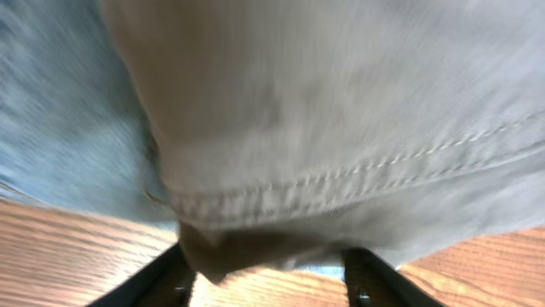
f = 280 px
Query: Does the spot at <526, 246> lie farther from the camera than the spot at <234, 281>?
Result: yes
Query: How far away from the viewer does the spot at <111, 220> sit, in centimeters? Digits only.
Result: 13.9
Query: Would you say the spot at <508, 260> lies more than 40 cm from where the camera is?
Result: no
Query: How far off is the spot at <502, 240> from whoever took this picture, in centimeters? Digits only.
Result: 21.1
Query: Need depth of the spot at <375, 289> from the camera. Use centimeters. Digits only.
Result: 6.9
